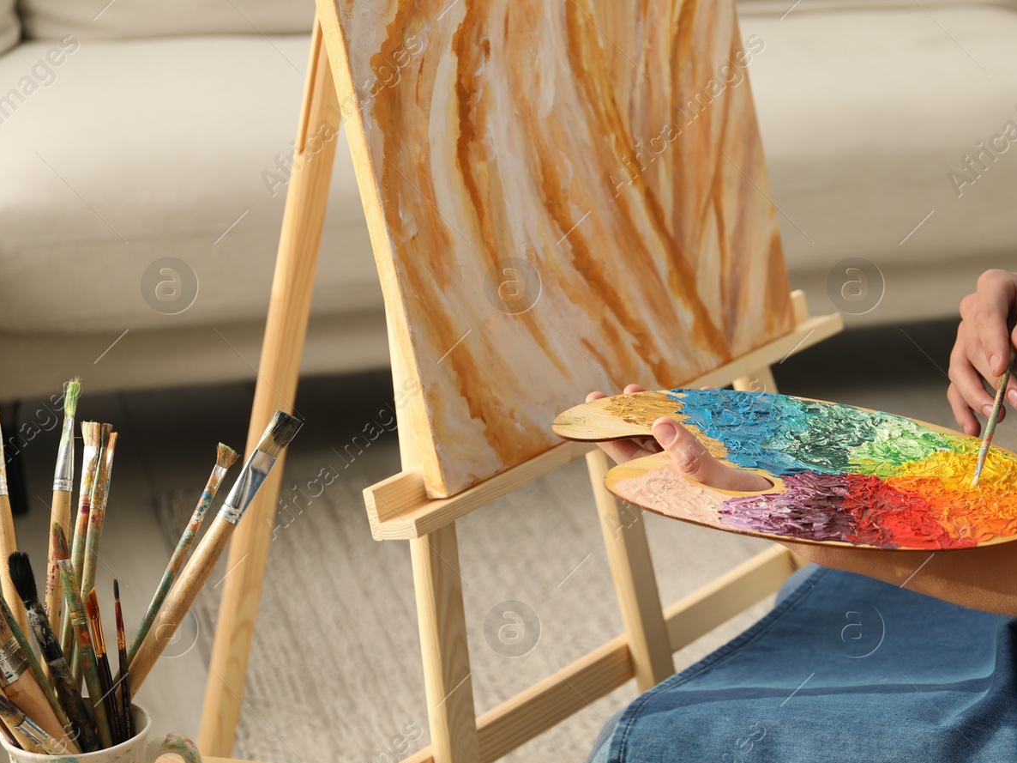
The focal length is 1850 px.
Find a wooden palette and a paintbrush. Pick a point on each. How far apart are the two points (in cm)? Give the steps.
Wooden palette: at (825, 471), depth ≈ 132.6 cm
Paintbrush: at (214, 542), depth ≈ 120.9 cm
Offset in the image plane ≈ 41.0 cm
Depth offset = 132.6 - 120.9 = 11.7 cm
Straight-line distance = √(offset in the image plane² + depth offset²) = √(41.0² + 11.7²) = 42.6 cm
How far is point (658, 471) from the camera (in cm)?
127.5
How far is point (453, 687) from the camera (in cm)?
150.1
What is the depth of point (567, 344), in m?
1.55
